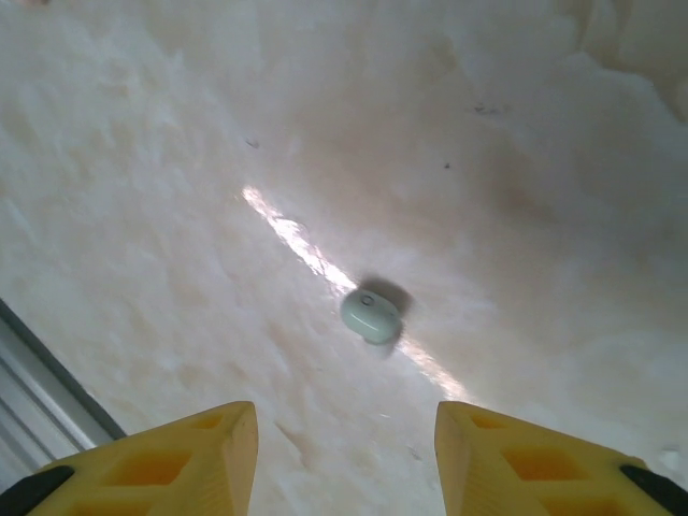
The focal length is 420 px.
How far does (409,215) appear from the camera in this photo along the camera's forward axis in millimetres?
145

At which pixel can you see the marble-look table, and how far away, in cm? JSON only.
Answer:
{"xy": [161, 161], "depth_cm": 17.6}

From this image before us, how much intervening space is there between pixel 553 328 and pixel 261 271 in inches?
4.30

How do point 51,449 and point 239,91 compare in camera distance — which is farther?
point 51,449

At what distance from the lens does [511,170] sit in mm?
131

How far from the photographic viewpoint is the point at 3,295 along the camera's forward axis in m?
0.24

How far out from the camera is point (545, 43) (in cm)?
11.9

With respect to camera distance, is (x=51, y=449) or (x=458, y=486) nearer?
(x=458, y=486)

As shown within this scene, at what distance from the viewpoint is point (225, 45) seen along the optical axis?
0.15m

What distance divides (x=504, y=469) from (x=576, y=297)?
0.288 feet

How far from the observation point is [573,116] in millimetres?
121

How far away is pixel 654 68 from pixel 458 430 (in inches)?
4.31

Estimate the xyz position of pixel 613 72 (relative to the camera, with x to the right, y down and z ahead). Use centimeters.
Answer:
(7.4, -5.2, 11.5)

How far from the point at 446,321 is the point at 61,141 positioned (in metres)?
0.19

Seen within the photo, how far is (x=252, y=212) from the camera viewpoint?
16.7cm

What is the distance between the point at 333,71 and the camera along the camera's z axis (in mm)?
142

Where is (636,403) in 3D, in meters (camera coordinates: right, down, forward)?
(0.094, 0.045, 0.135)

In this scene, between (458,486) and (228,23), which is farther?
(228,23)
